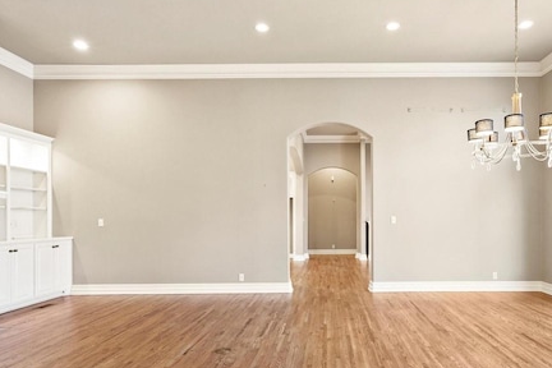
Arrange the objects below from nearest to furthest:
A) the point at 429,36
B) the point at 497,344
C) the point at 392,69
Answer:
the point at 497,344
the point at 429,36
the point at 392,69

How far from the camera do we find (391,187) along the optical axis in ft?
19.3

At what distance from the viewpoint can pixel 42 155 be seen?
6.50 meters

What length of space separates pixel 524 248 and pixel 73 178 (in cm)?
746

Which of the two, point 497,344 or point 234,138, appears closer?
point 497,344

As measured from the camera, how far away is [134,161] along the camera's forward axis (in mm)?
6481

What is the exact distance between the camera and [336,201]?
42.9 feet

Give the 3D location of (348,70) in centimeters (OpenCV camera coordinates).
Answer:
(121, -182, 607)

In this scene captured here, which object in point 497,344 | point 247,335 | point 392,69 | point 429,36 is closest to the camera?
point 497,344

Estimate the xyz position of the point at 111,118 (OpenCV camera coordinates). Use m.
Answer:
(-2.60, -1.03, 6.58)

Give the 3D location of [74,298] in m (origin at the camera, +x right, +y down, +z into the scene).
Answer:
(-3.06, 1.80, 6.07)

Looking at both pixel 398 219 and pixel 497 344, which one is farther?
pixel 398 219

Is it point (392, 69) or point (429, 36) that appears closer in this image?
point (429, 36)

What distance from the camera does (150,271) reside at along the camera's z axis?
246 inches

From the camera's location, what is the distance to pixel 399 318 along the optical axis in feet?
13.6

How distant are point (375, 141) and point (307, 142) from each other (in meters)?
5.37

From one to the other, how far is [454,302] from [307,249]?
7.21m

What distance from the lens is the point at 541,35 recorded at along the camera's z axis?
4802 millimetres

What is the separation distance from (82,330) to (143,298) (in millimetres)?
1622

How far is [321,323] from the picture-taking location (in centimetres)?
410

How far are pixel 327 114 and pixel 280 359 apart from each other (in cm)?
413

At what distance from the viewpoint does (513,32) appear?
15.6ft

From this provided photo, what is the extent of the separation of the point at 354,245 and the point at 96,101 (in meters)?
9.08
